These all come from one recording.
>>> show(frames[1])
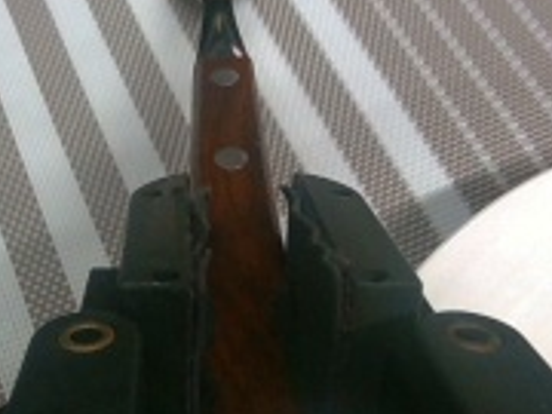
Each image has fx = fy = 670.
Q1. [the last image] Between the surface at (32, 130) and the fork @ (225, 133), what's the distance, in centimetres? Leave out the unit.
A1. 6.6

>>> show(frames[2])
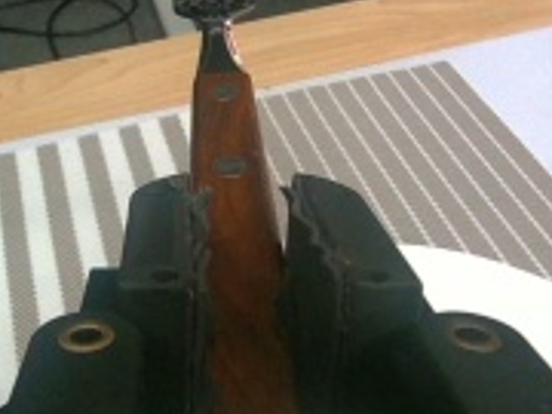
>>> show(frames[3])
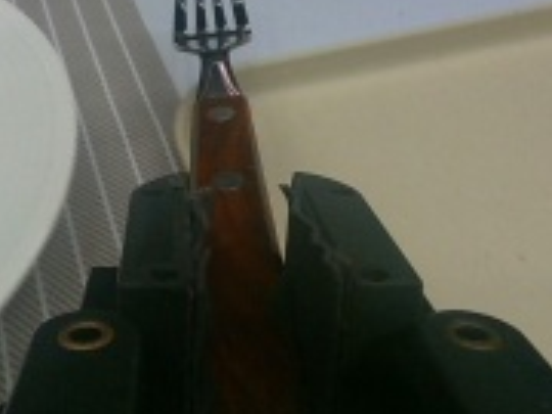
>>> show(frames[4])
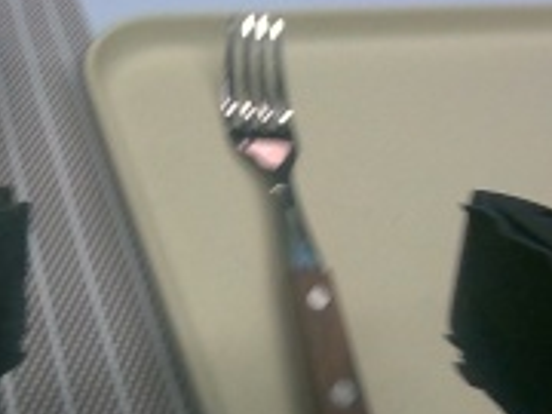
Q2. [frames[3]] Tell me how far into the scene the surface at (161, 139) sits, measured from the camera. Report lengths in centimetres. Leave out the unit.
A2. 23.1

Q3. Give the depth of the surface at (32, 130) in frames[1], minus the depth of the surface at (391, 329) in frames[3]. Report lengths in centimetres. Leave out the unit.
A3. 9.6

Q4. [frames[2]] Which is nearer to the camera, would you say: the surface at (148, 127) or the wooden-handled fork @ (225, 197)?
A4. wooden-handled fork @ (225, 197)

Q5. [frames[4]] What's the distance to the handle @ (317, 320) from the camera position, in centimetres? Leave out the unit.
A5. 17.9

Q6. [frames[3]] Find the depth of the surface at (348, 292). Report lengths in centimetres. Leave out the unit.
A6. 7.9

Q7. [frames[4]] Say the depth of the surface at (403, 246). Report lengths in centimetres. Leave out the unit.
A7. 21.7

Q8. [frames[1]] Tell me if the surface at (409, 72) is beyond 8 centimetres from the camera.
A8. Yes.

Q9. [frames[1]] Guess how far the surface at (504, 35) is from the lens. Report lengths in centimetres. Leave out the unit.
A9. 20.6

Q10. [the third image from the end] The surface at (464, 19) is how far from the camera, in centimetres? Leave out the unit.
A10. 46.0

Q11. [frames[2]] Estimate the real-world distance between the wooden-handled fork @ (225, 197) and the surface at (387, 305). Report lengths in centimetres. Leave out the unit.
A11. 4.9

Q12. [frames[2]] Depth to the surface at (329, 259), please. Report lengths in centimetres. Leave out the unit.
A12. 8.3

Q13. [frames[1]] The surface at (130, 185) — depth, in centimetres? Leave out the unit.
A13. 17.2

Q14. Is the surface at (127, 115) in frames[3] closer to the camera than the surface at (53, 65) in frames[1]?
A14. No.

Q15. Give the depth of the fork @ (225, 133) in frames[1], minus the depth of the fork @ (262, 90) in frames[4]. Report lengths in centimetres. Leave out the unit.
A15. -10.6

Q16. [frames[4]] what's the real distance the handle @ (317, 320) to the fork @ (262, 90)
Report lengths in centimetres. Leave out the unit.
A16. 10.0

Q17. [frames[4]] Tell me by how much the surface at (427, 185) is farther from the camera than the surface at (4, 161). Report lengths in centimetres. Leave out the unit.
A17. 4.7

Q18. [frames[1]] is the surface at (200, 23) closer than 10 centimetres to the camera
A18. No.

